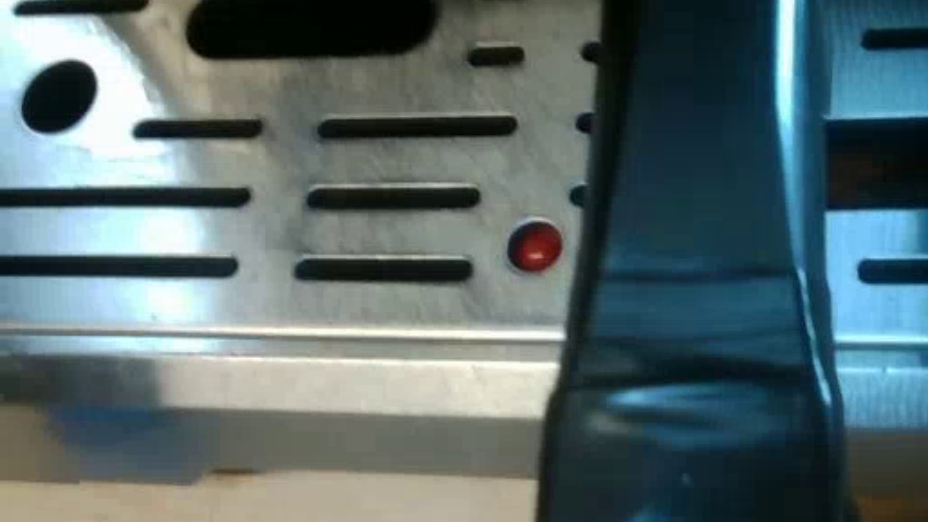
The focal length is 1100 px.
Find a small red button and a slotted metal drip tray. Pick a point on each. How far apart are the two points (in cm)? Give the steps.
Small red button: at (535, 242), depth ≈ 21.5 cm
Slotted metal drip tray: at (282, 143), depth ≈ 22.9 cm
Difference across the image ≈ 5.7 cm
Depth difference = 22.9 - 21.5 = 1.4 cm
Distance = sqrt(difference across the image^2 + depth difference^2) = sqrt(5.7^2 + 1.4^2) = 5.9 cm
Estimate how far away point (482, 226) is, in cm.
21.6
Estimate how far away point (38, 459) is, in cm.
25.1
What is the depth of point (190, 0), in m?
0.244
